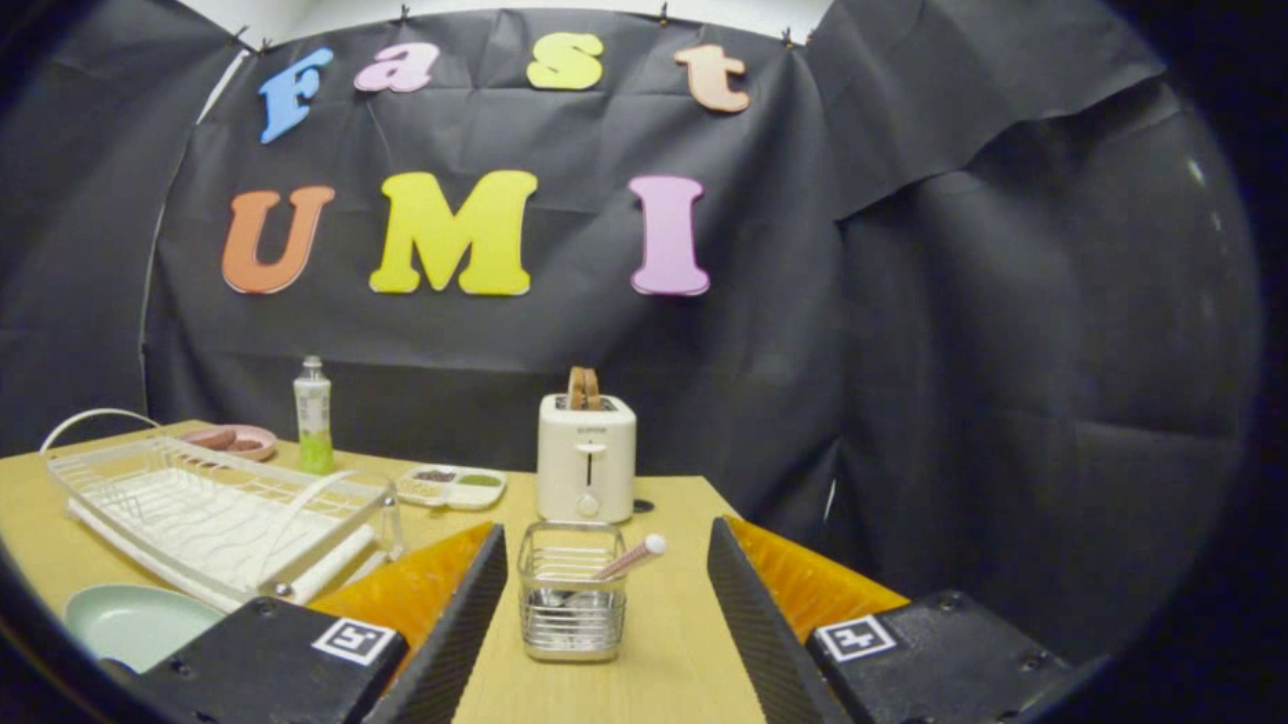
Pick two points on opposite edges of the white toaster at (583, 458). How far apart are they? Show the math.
True size: about 11.7 cm
Opposite edges: (537, 457), (635, 460)
Apparent size = sqrt((635 - 537)^2 + (460 - 457)^2) = 98 px
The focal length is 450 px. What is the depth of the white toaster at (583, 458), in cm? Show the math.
Distance = focal length * true size / apparent size = 450 * 11.7 / 98 = 53.7 cm
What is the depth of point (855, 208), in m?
0.847
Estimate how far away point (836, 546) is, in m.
0.843
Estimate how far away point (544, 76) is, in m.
0.886
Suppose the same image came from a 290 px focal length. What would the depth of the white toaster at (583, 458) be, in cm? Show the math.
Distance = focal length * true size / apparent size = 290 * 11.7 / 98 = 34.6 cm
